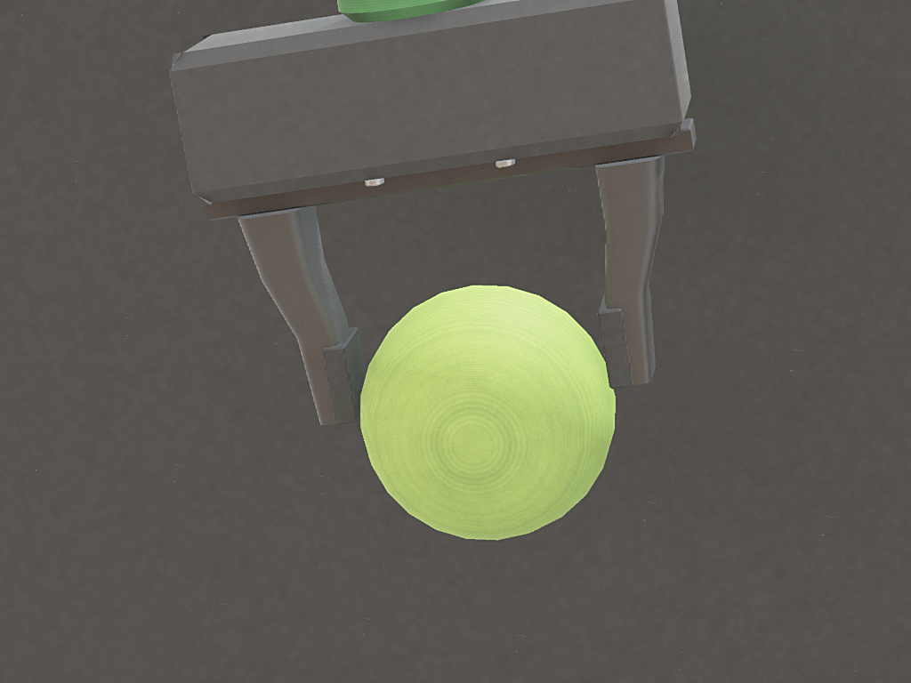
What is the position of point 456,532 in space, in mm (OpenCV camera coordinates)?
(0, 49, 709)

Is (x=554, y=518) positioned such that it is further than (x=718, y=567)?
No

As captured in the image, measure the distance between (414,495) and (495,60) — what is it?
11.4 centimetres

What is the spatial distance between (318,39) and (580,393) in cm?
11.1

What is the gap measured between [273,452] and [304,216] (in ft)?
0.87

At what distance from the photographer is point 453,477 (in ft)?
2.27

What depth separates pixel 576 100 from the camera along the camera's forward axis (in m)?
0.68

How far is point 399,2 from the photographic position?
67.8 centimetres

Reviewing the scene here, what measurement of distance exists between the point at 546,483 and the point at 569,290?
181mm

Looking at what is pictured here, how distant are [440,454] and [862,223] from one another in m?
0.18

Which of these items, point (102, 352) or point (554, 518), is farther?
point (102, 352)

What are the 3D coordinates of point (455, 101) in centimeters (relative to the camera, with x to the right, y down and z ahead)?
(0.0, -6.0, 68.3)

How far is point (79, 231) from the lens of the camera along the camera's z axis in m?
0.95

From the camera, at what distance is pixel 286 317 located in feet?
2.34

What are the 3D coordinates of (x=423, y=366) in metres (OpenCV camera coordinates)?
(-0.008, 0.006, 0.692)

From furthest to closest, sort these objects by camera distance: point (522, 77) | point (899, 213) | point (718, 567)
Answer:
1. point (718, 567)
2. point (899, 213)
3. point (522, 77)

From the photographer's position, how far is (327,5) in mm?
847

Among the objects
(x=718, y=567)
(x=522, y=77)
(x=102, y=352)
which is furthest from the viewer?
(x=102, y=352)

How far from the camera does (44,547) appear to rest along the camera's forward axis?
3.437ft

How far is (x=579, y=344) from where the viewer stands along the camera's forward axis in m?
0.70

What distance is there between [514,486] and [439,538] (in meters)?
0.26

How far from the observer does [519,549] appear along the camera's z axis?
36.94 inches
